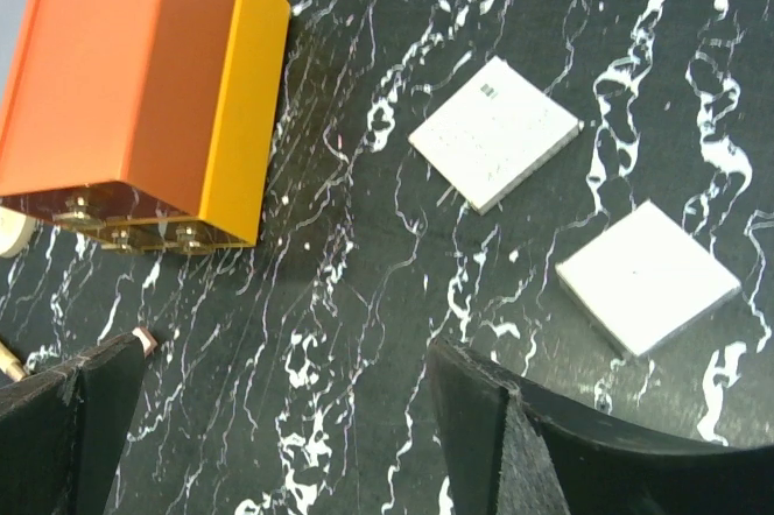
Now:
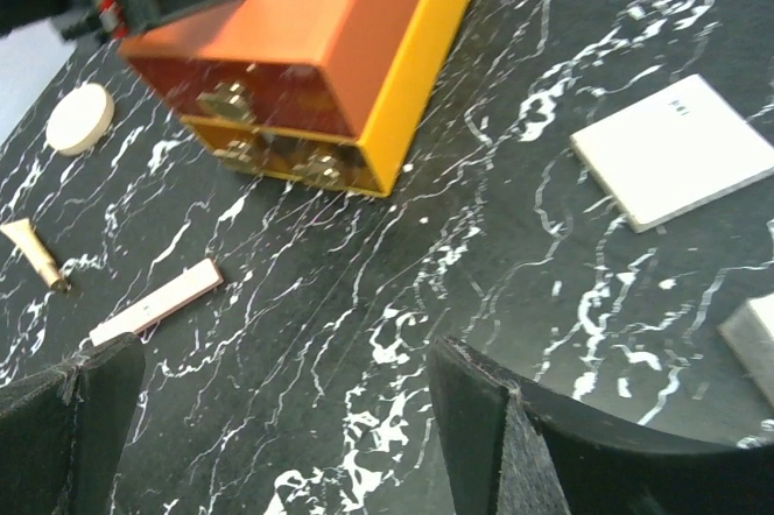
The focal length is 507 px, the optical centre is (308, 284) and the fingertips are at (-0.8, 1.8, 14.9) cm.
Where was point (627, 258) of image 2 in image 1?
[478, 239]
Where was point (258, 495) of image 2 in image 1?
out of view
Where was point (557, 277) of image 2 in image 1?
[425, 272]
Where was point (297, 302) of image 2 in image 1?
[220, 347]
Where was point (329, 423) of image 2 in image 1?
[267, 451]
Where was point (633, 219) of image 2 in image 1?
[472, 204]
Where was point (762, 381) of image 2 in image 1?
[601, 328]
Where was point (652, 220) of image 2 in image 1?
[486, 202]
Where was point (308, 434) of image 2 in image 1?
[252, 465]
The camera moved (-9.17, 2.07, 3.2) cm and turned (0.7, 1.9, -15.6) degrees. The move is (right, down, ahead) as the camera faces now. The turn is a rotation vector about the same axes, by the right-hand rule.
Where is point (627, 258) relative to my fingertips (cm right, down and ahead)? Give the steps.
Same point in image 1: (478, 239)
Lens distortion: small
Corrected for the turn = (478, 239) rotated by (-0.7, -1.9, 15.6) degrees = (465, 290)
Shift in x = 465 - 627 = -162 px
Pixels from centre = 465 - 308 = 157 px
Depth = (focal length · move right - pixels from centre · move ahead) / shift = (507 · (-9.17) - 157 · 3.2) / (-162) = (-4649.19 - 502.4) / (-162) = -5151.59 / (-162) = 31.8 cm
Right of the camera ≈ 20.2 cm
Down from the camera ≈ -1.7 cm
Offset = (right, down, depth) - fingertips = (20.2, -1.7, 31.8) - (-0.8, 1.8, 14.9) = (21.0, -3.5, 16.9) cm
Between the fingers? no
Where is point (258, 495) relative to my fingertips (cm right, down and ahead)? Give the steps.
Same point in image 1: out of view, so can't triangulate
Depth by eye ≈ 34.9 cm
Right of the camera = (x - centre x) · depth / focal length = (258 - 308) · 34.9 / 507 = -3.4 cm
Down from the camera = (y - centre y) · depth / focal length = (495 - 284) · 34.9 / 507 = 14.5 cm
Offset = (right, down, depth) - fingertips = (-3.4, 14.5, 34.9) - (-0.8, 1.8, 14.9) = (-2.6, 12.7, 20.0) cm
Between the fingers? no
